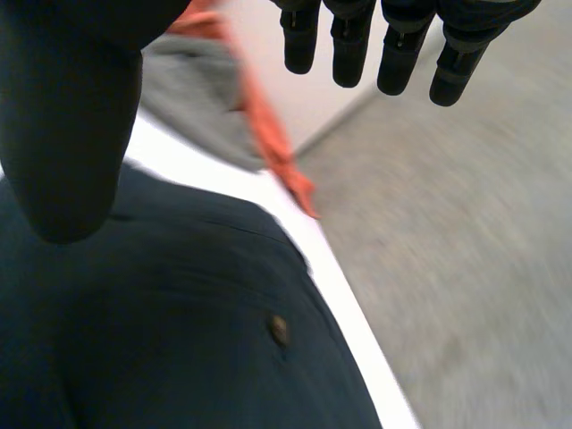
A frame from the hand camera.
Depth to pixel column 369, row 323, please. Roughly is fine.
66 cm
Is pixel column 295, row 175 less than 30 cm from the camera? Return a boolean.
false
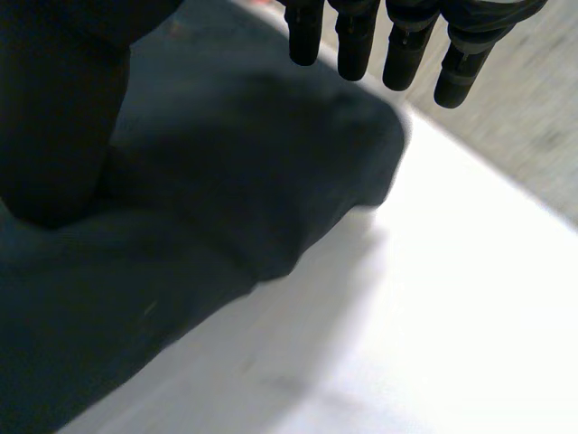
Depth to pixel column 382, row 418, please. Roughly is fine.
14 cm
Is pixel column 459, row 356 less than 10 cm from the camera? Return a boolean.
false
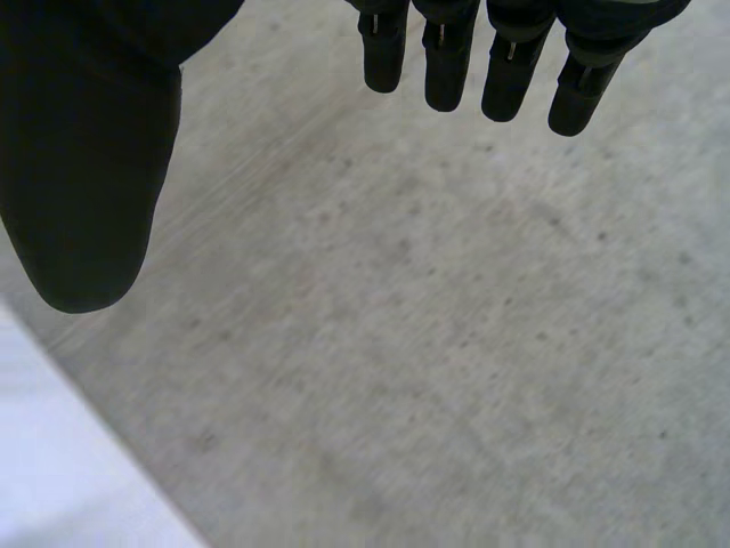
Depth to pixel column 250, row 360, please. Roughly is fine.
53 cm
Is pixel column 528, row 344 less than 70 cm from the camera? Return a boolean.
true
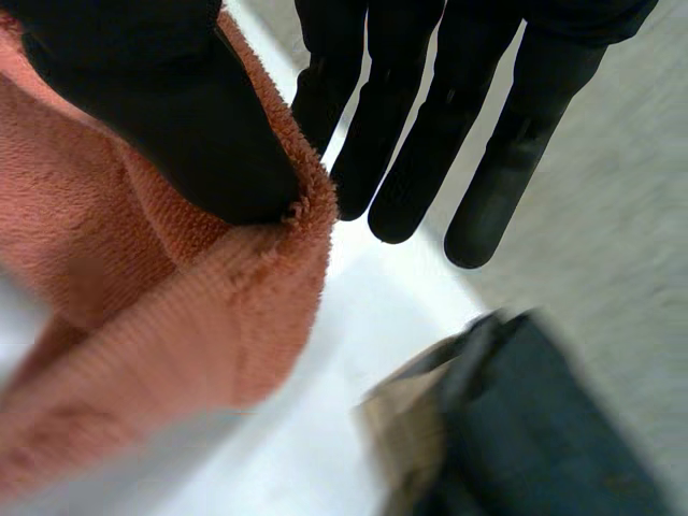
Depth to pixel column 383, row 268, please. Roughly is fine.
48 cm
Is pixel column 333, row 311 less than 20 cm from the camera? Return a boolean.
false
